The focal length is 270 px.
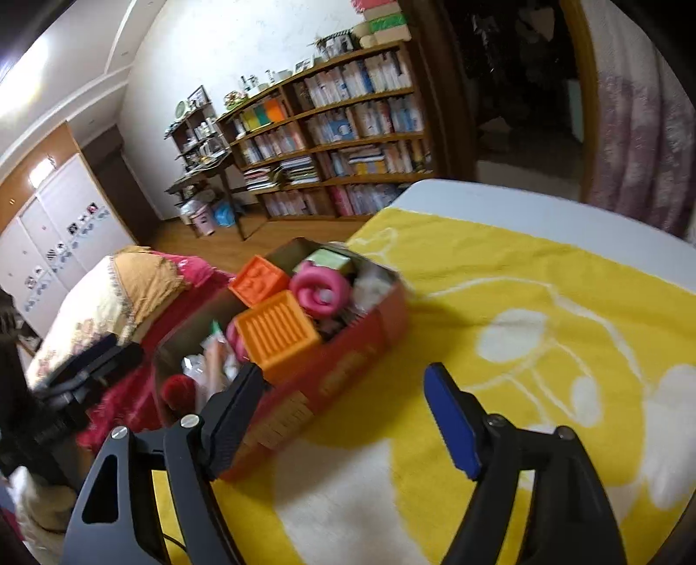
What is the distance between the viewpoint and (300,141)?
154.7 centimetres

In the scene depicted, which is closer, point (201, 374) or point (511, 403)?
point (511, 403)

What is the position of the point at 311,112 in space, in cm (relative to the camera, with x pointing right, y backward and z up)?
(-18.8, -131.6, 110.1)

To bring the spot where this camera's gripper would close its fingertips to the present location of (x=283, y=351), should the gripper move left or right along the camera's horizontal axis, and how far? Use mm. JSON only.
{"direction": "left", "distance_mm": 45}

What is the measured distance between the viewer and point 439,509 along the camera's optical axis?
5.05 inches

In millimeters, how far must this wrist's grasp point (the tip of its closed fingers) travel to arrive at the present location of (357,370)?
95

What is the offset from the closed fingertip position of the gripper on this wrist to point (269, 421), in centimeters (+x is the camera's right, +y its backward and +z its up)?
(-5.5, -4.8, -5.6)

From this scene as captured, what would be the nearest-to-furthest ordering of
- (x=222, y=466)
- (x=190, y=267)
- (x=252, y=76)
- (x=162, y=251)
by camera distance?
(x=222, y=466) < (x=190, y=267) < (x=252, y=76) < (x=162, y=251)

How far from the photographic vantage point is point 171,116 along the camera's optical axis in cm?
210.5

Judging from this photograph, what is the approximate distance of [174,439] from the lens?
0.062 metres

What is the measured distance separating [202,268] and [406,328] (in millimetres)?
1196

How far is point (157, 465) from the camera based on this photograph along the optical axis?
0.198ft

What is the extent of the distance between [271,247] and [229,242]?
66.4cm

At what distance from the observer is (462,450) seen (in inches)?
2.78

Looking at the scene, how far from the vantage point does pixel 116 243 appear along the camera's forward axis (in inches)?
97.87

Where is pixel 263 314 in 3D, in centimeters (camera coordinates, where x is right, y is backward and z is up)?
(-6.4, -21.0, -1.5)

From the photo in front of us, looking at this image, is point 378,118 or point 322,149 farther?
point 322,149

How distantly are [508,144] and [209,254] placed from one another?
3.291m

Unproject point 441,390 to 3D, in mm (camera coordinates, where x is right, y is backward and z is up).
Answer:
(39, -95, -37)

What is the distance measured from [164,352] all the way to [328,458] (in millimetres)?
227

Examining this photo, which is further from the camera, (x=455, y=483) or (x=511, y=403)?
(x=511, y=403)

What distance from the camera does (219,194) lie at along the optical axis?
9.010 ft

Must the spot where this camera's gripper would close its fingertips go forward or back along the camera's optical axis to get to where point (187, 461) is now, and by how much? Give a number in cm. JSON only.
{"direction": "back", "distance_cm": 7.5}

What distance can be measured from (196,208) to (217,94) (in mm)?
1339

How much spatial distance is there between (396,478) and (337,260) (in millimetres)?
218

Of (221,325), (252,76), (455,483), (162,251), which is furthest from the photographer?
(162,251)

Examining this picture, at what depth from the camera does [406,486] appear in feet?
0.487
